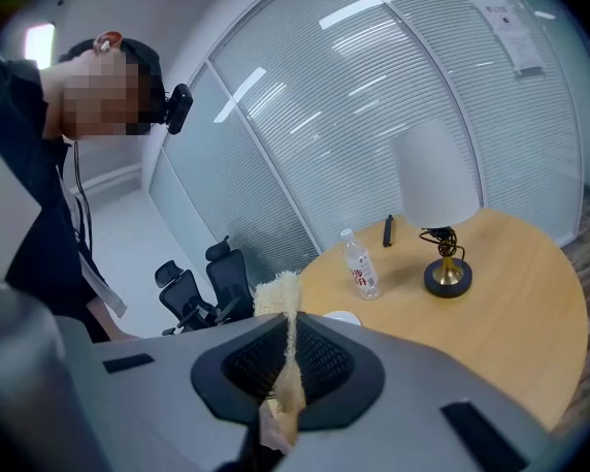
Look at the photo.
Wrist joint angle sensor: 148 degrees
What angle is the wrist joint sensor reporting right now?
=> 148 degrees
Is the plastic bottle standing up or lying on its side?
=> Standing upright
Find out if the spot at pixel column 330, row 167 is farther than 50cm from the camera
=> Yes
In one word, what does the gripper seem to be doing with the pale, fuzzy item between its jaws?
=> Holding
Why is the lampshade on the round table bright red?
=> The lampshade is actually white, not red.
